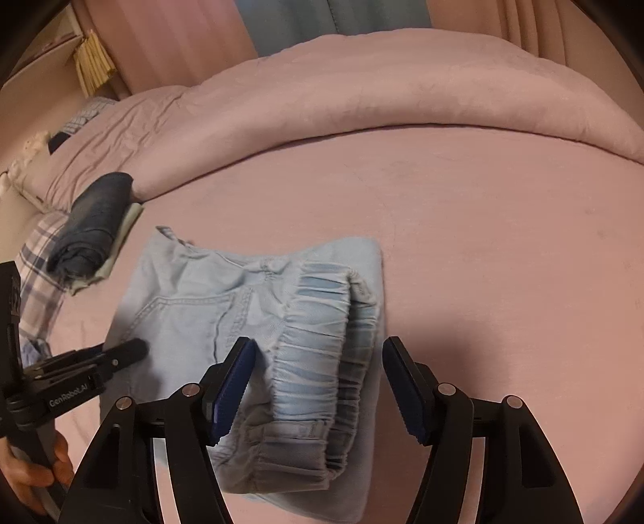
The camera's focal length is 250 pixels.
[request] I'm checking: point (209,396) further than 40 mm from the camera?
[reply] Yep
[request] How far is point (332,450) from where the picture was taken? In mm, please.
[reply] Approx. 101 mm
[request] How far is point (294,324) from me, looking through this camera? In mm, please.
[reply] Approx. 121 mm
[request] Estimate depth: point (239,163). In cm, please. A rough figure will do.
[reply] Approx. 37 cm
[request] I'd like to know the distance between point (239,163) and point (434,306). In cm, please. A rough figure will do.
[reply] Approx. 36 cm
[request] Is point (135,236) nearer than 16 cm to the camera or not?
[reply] Nope
